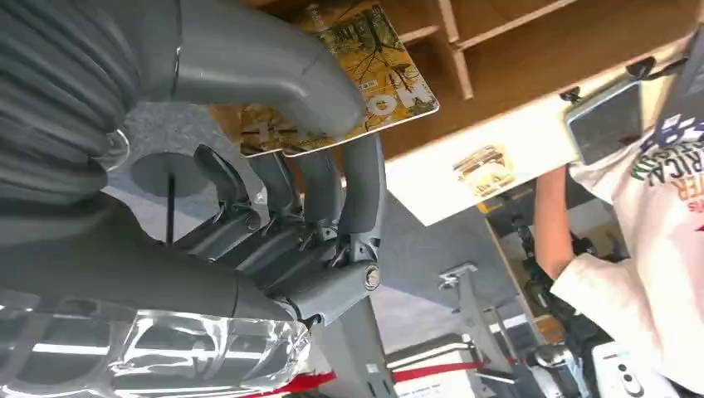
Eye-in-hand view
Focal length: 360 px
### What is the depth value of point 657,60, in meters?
around 0.361 m

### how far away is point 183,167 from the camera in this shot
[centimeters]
around 140.9 cm

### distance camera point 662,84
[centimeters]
around 40.7 cm

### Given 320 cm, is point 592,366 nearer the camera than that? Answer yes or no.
yes

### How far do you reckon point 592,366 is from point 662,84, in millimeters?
around 1617 mm

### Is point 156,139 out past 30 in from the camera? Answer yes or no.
yes

